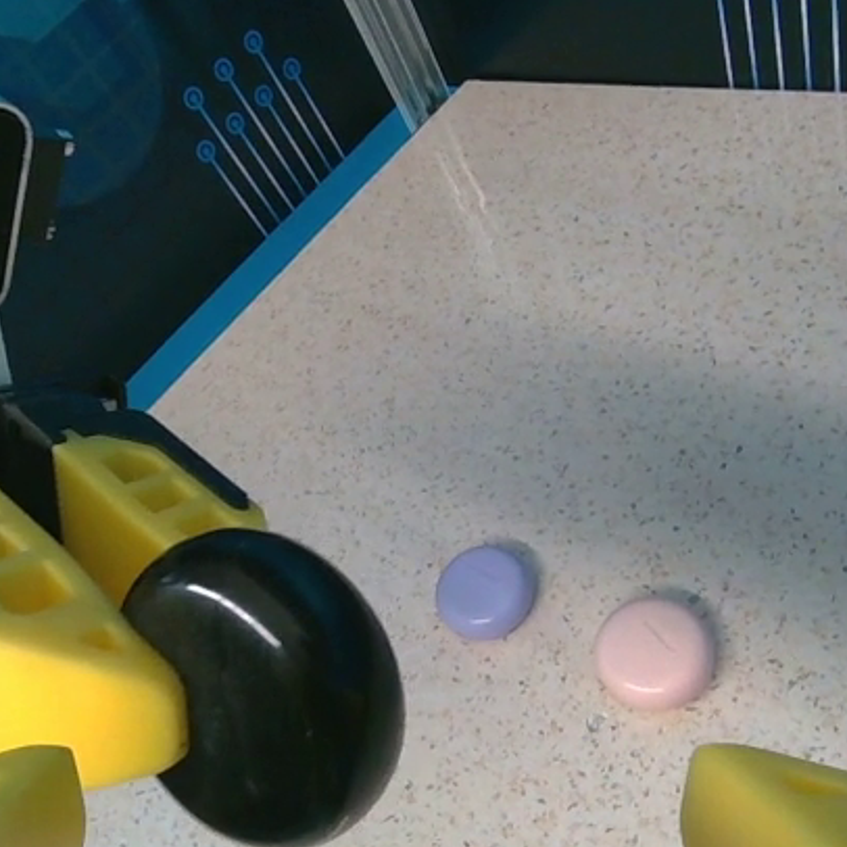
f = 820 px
Of the lilac round case at 489,591 and the pale pink round case at 656,651, the camera is farther from the lilac round case.
Measured across, the pale pink round case at 656,651 comes to fifty millimetres.
As the crow flies, the pale pink round case at 656,651 to the lilac round case at 489,591 is eighty-six millimetres.
